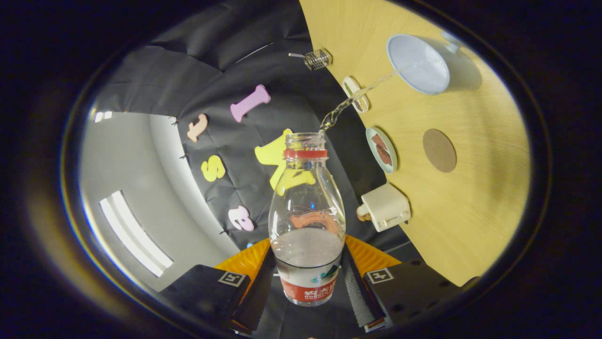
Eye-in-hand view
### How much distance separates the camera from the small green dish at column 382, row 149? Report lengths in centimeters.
around 55.4 cm

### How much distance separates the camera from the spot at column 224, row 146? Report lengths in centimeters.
around 96.5 cm

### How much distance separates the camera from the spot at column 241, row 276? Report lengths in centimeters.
around 6.6 cm

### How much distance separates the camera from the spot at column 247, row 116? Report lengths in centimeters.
around 85.7 cm

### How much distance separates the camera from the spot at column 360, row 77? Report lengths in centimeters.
around 38.1 cm

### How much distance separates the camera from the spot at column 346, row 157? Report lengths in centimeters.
around 77.7 cm

